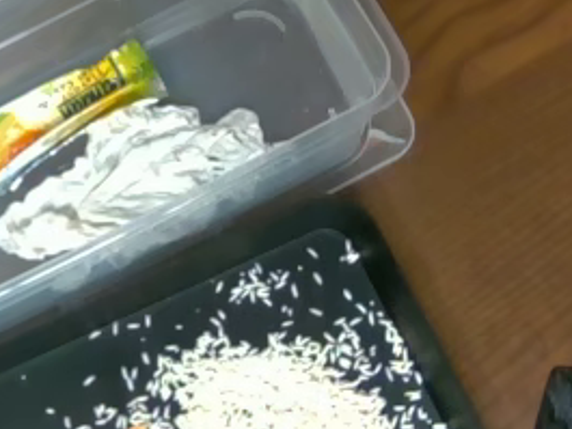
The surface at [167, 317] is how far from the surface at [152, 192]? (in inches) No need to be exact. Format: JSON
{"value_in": 3}
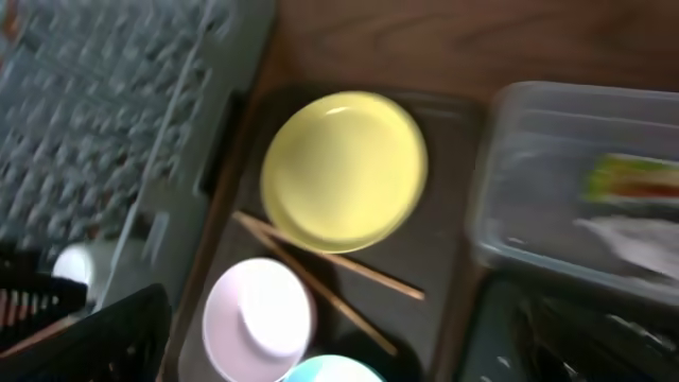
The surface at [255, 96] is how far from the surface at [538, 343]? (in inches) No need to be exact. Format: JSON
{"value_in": 18}
